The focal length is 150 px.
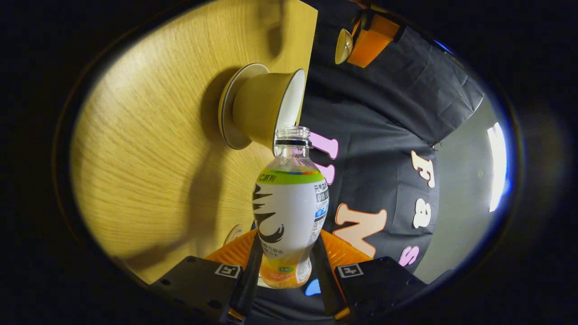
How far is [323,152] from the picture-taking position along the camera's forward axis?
0.748 metres

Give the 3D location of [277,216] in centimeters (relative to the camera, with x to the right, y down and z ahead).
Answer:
(-0.7, 3.4, 7.9)

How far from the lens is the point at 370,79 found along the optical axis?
26.86 inches

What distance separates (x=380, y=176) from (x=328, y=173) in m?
0.313

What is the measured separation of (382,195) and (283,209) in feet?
2.562

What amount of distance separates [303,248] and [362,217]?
651 mm

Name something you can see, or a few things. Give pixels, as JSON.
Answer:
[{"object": "water bottle", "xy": [290, 212]}]

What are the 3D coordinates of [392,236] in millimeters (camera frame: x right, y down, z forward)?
(579, 448, 564)

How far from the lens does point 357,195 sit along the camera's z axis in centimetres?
65.4

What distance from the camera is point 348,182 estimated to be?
0.686 meters

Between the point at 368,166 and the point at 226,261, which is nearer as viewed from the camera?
the point at 226,261

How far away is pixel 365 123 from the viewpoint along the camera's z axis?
2.559 ft

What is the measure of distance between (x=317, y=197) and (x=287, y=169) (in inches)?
1.02

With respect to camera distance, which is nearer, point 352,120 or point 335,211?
point 335,211

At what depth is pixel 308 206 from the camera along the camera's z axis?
0.080 m

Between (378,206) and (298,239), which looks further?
(378,206)

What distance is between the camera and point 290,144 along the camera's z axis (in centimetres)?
9.4

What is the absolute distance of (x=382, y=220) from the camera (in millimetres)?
591
